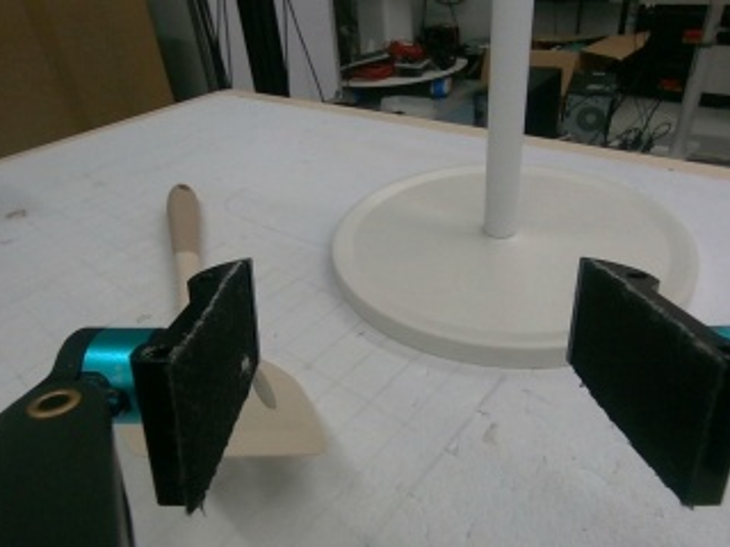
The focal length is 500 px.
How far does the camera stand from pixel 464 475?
183 millimetres

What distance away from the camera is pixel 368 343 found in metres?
0.247

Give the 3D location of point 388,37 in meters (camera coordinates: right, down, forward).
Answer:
(0.154, -1.513, 3.166)

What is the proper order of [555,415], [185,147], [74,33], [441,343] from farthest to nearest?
[74,33] > [185,147] > [441,343] > [555,415]

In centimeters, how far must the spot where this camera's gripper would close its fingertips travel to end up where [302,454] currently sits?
9.6

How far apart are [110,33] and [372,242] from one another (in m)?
1.906

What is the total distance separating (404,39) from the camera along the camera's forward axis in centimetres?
320.3

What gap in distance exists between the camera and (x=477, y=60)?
3.144 m

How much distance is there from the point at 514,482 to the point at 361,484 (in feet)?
0.182

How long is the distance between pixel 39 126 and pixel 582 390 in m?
2.009

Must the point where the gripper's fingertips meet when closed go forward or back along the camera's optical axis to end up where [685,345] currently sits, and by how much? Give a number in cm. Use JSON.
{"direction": "back", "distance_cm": 4.2}

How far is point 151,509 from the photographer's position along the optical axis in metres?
0.183

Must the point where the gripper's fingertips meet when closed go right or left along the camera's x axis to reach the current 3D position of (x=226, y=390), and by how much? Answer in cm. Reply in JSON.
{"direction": "left", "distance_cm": 3.2}

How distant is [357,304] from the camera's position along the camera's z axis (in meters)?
0.264

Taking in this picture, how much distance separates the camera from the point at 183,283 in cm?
30.0

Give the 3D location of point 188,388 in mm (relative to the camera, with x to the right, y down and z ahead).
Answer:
(-25, 17, 71)

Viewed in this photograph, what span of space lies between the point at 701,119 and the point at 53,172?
103.65 inches

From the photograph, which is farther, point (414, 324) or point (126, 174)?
point (126, 174)

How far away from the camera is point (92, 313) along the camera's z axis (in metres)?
0.290

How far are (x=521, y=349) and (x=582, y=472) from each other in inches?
2.23

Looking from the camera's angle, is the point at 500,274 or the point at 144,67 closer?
the point at 500,274

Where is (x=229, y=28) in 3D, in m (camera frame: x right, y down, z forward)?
(-0.413, -0.746, 1.498)

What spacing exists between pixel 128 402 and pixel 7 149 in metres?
2.028

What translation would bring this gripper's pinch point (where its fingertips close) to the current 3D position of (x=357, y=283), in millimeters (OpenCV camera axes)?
(-13, -1, 157)

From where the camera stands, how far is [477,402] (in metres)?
0.211

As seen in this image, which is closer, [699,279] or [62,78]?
[699,279]

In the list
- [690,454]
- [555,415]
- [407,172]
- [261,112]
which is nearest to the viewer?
[690,454]
